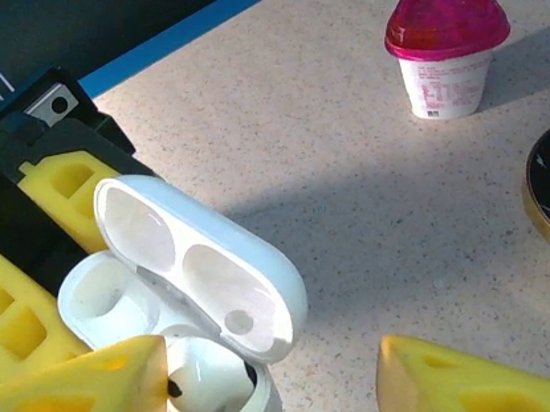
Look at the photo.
[request] How far is the case at (191, 257) from where the picture was taken? Tell me briefly.
[reply] Close to 11.4 cm.
[request] How far does the spot at (45, 236) lie from the point of view of this shot? Answer in a sentence.
[reply] The spot at (45, 236) sits about 17.9 cm away.
[request] Check whether the distance from the camera to the spot at (130, 17) is below 38 cm.
[reply] No
[request] In the actual world, the spot at (113, 17) is how far from the spot at (412, 154)? Tell me briefly.
[reply] Approximately 45.2 cm.
[request] Quick one: depth of the spot at (3, 241)? Tell me briefly.
[reply] About 16.8 cm from the camera.
[request] How far does the spot at (113, 17) lie from the point of view of this shot? Tell me briefly.
[reply] About 68.3 cm from the camera.
